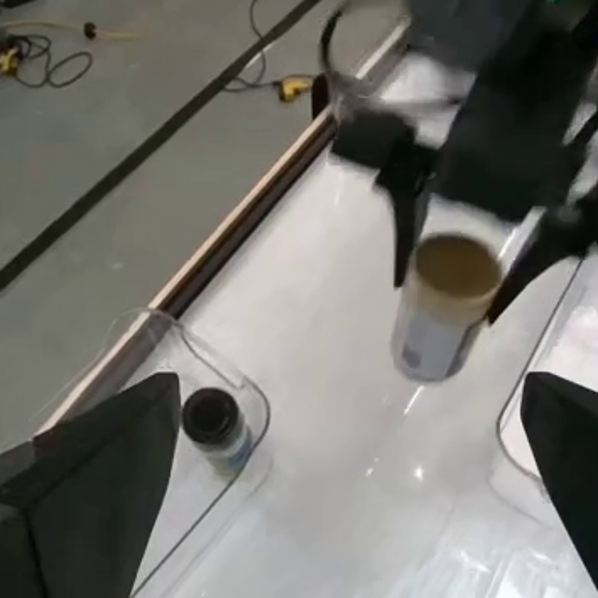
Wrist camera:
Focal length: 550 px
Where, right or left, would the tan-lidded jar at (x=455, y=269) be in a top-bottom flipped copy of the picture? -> right
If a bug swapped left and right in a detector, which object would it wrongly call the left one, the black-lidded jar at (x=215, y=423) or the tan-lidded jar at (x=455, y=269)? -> the tan-lidded jar
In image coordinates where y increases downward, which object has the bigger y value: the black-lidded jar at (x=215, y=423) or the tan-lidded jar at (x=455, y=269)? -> the black-lidded jar
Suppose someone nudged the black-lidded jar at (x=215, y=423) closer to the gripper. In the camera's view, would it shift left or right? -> right
